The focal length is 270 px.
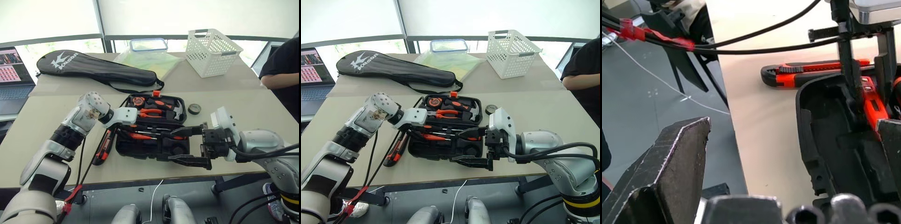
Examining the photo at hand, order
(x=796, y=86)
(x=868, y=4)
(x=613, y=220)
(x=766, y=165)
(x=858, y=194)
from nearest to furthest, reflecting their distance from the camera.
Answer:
(x=613, y=220), (x=868, y=4), (x=858, y=194), (x=766, y=165), (x=796, y=86)

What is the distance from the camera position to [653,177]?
62mm

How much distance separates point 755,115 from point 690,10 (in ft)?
2.645

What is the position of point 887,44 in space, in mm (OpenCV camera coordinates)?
(119, -59, 229)

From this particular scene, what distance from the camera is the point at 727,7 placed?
54.8 centimetres

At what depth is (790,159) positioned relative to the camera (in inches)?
10.53

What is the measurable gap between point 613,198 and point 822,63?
313 millimetres

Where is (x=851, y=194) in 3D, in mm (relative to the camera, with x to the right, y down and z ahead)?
(84, 69, 220)

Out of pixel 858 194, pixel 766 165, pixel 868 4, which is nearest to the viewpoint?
pixel 868 4

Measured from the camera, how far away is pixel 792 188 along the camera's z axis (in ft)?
0.805

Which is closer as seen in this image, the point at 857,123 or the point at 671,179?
the point at 671,179

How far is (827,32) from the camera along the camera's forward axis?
247 mm

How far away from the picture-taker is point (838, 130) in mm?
269

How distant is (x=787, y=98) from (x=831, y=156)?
10.3 cm

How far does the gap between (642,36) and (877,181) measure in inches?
10.72

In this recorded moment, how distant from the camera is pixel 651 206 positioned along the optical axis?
6.3 centimetres

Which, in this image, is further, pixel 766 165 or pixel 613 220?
pixel 766 165

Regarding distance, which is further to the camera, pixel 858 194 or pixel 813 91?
pixel 813 91

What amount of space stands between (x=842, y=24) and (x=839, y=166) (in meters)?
0.126

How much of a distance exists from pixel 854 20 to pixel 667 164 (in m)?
0.201

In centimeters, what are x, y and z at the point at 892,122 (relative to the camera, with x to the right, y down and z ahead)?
(4.8, 0.3, 8.9)

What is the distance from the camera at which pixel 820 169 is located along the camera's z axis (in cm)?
21.9

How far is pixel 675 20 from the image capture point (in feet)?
3.297
